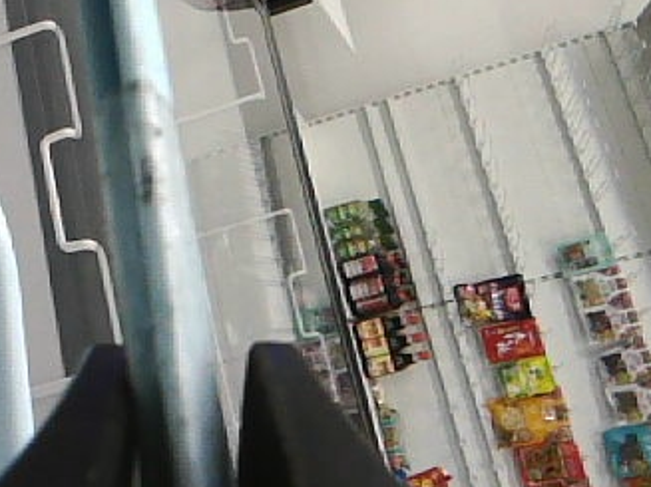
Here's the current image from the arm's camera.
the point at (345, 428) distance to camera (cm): 9.5
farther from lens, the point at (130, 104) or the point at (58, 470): point at (130, 104)
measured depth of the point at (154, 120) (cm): 11.2
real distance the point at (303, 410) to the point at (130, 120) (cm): 3.9
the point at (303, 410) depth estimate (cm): 9.7
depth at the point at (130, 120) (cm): 11.1
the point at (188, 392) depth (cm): 10.0
